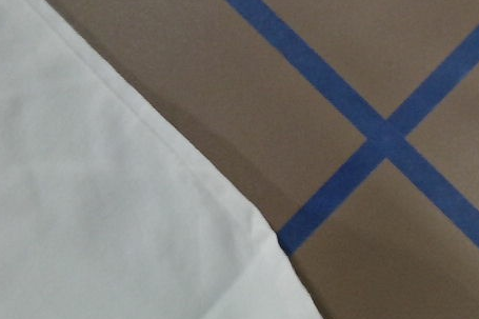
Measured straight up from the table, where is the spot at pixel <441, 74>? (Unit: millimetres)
About 0 millimeters.
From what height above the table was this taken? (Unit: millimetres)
About 187 millimeters.
